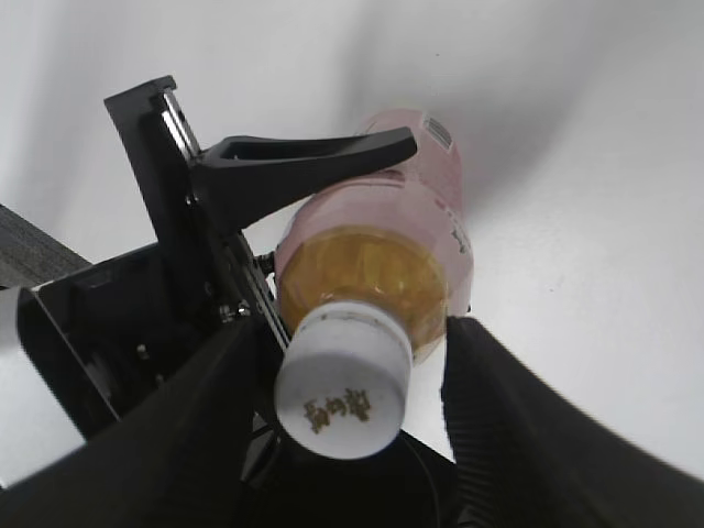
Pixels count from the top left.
What up/down adjustment of the end effector, in its own frame, centers it on the bottle at pixel <380, 249>? Reply in plain English.
Target offset 1.6 centimetres up.
How far does the bottle at pixel <380, 249> sit to either side of the jaws? Reply in plain English.
0.8 centimetres right or so.
Along the approach direction, how far is the bottle at pixel <380, 249> past the fingertips? Reply in plain English.
That'd be 2.4 centimetres.
